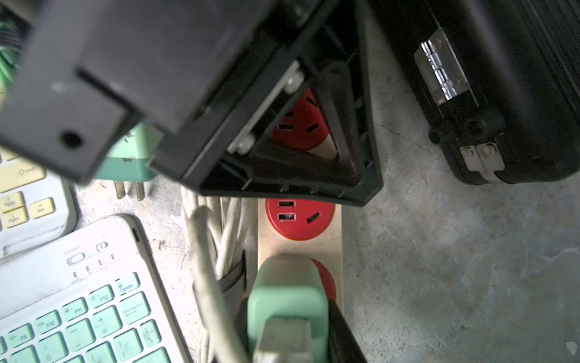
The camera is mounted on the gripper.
<question>The black ribbed case seen at x=517, y=68 and the green charger seen at x=286, y=291: which one is nearer to the camera?</question>
<answer>green charger</answer>
<question>Quick one: depth of the beige power strip seen at x=301, y=246, in inches?</question>
<answer>4.9</answer>
<question>What's the distance to pixel x=350, y=147 from the camera position, in inches?</question>
<answer>3.7</answer>
<question>How far back from the lens is pixel x=163, y=236, in inches?</question>
<answer>5.7</answer>
<question>Checking: how far is pixel x=383, y=326 from my camera right now, in inches?</question>
<answer>6.1</answer>
<question>Report the depth value at pixel x=99, y=196. Measure in inches.</question>
<answer>5.7</answer>
<question>I'd like to know the distance between the black ribbed case seen at x=517, y=68 and pixel x=99, y=196. Measure in inches.</question>
<answer>9.2</answer>
